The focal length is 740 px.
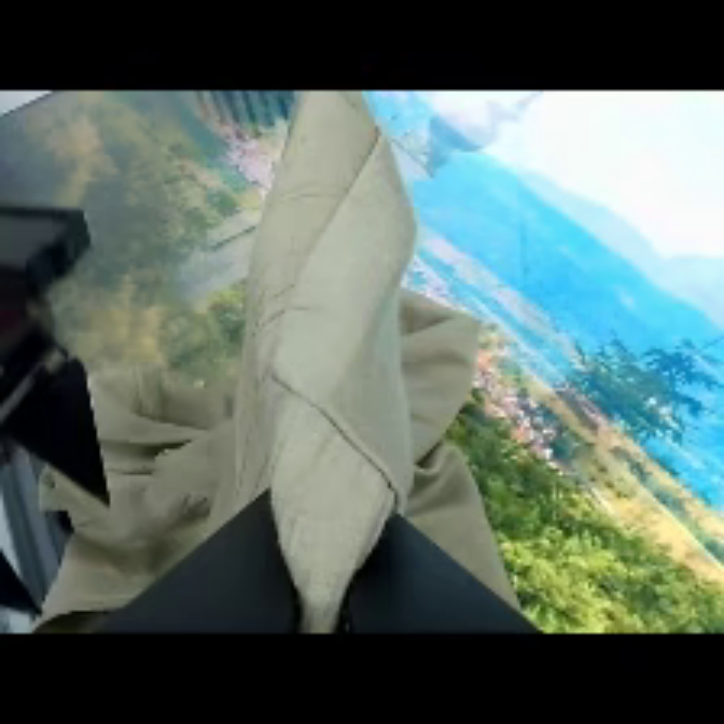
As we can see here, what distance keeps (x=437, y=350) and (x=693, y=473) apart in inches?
7.48

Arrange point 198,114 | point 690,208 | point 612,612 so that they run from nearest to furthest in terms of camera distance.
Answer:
point 612,612 → point 690,208 → point 198,114

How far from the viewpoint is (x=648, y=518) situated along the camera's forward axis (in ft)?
1.440

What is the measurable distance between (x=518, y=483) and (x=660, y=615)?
11.2cm

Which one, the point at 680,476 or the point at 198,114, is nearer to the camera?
the point at 680,476

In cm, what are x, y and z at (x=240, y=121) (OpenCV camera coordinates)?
(-8.4, -32.3, 85.3)

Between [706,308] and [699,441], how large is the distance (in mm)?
117

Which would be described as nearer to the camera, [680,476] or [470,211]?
[680,476]

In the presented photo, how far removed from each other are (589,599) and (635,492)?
7.7cm

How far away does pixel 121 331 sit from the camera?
66.0 cm

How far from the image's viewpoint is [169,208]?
77.1 centimetres

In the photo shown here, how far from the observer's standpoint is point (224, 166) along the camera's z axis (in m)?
0.799

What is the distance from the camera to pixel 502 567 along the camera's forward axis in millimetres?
441

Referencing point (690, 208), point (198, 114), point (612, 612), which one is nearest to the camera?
point (612, 612)

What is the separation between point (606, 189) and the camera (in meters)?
0.633

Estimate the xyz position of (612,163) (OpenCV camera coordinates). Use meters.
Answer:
(0.262, -0.210, 0.652)

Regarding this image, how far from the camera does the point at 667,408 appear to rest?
0.483m

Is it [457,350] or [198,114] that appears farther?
[198,114]

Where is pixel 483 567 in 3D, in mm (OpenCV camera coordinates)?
(101, 99, 443)

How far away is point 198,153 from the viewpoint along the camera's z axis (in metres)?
0.829

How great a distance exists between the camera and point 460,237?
0.638 m

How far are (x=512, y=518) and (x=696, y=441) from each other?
125 mm

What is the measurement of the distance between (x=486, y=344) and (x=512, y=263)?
0.091 m
